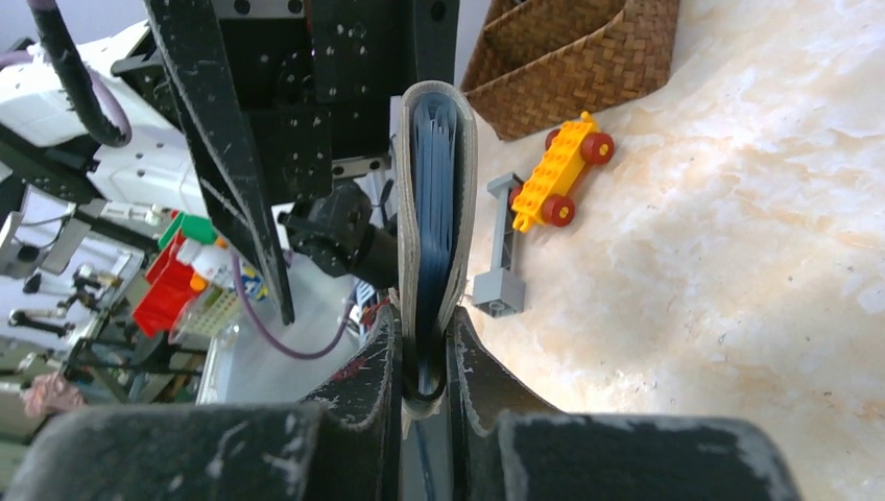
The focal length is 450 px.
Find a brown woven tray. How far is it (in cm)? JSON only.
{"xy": [573, 56], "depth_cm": 38.2}
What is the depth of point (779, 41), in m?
0.33
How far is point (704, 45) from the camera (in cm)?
37.5
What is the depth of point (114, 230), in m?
1.26
